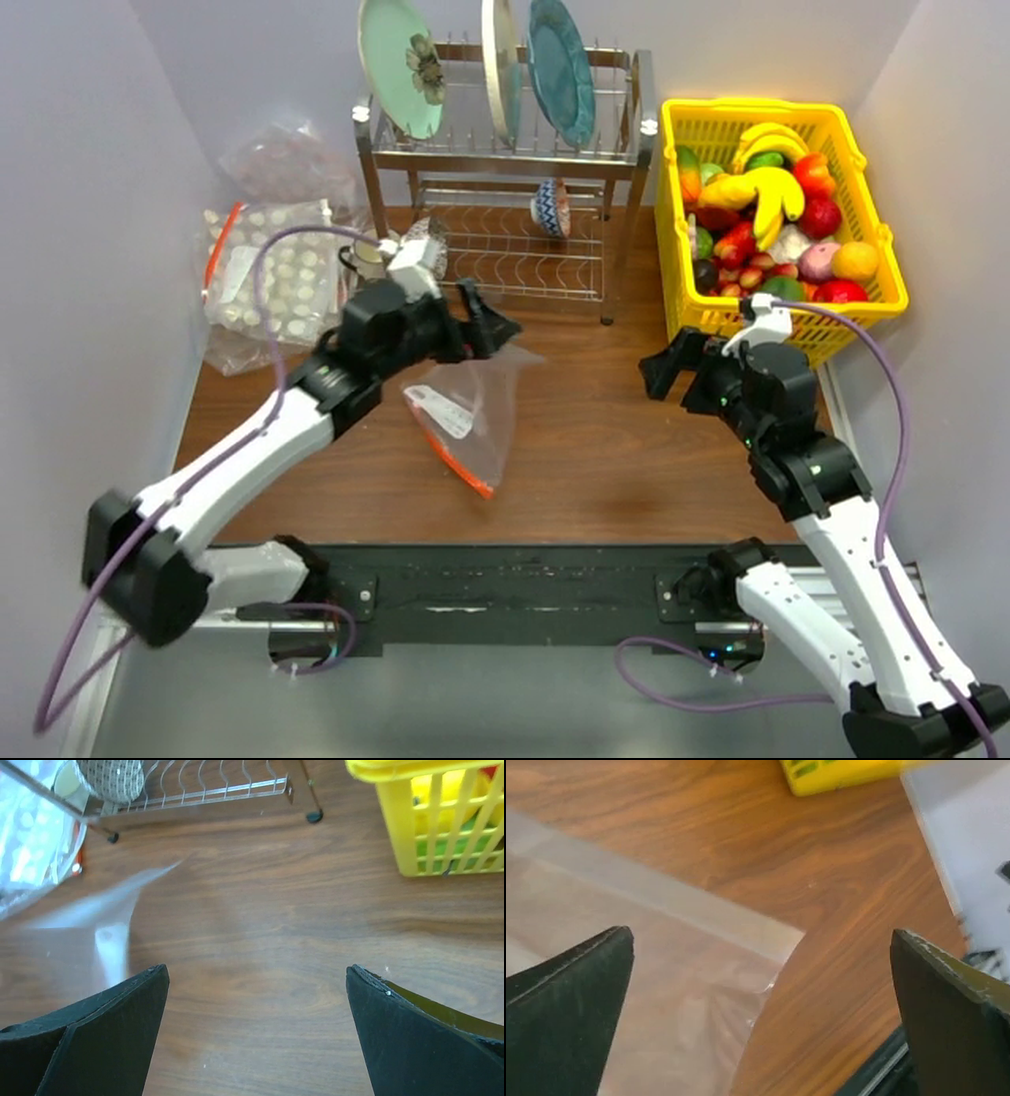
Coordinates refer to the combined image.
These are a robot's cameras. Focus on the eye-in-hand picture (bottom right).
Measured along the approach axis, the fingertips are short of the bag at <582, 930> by 11 centimetres.
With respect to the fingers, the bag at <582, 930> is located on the left.
